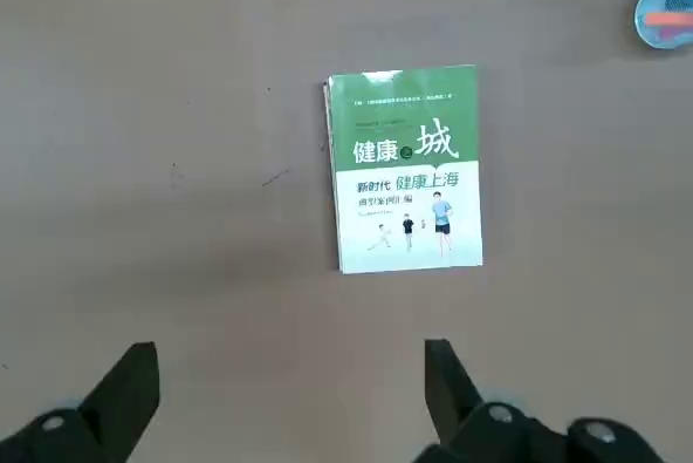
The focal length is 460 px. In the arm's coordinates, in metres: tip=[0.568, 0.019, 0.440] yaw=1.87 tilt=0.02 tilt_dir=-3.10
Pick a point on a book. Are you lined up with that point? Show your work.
Book: pixel (403, 126)
Where the gripper would land: (313, 192)
Error right in the image: about 0.108 m
Error up in the image: about 0.083 m
Image right, in the arm's axes = (cos(yaw), sin(yaw)) = (cos(1.87), sin(1.87)) = (-0.295, 0.956)
Image up, in the arm's axes = (-sin(yaw), cos(yaw)) = (-0.956, -0.295)
Move = error right * image right + error up * image up = 0.108 * (-0.295, 0.956) + 0.083 * (-0.956, -0.295) = (-0.111, 0.079) m
Goal = tip + move = (0.568, 0.019) + (-0.111, 0.079) = (0.457, 0.098) m
Length of the move = sqrt((-0.111)^2 + 0.079^2) = 0.136 m
Lined up (within 0.02 m)? 0.136 >= 0.02, so no
